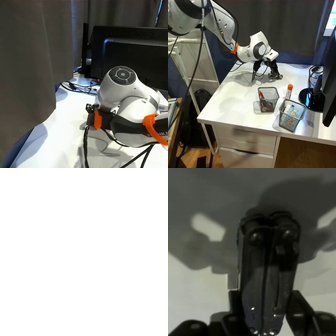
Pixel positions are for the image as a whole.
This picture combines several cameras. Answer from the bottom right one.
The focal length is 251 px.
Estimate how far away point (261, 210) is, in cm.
13.8
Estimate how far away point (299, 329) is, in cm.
14.2
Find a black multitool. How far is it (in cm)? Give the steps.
Pixel: (266, 268)
Endpoints: (238, 271), (295, 275)
Span in pixels = √((295 - 238)² + (275 - 271)²) = 57 px
Real span ≈ 3.2 cm
Depth = focal length · real span / span in pixels = 251 · 3.2 / 57 = 14.1 cm
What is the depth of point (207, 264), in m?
0.163
